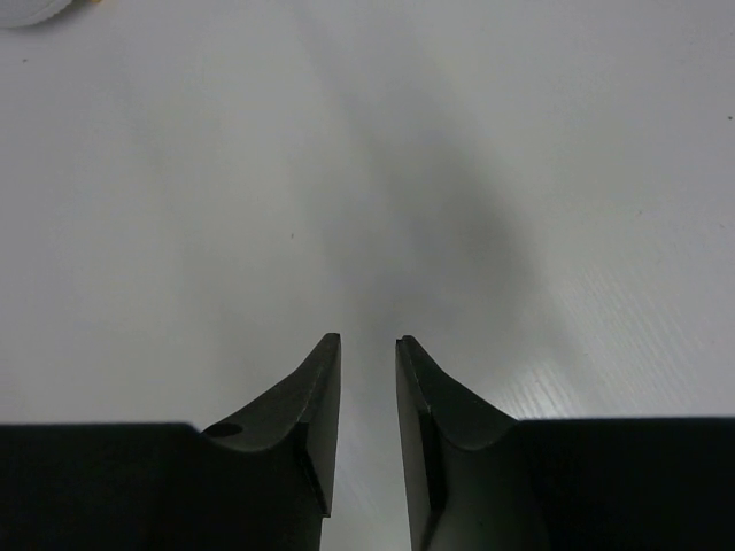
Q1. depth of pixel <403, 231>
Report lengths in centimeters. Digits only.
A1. 25.7

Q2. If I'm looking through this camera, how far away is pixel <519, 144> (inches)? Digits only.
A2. 9.6

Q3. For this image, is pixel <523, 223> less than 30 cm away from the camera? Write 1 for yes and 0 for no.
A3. 1

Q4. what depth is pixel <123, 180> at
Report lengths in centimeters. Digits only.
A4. 29.6

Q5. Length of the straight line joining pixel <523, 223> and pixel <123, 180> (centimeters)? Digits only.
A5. 25.4

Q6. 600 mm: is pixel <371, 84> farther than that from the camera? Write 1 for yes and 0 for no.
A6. 0

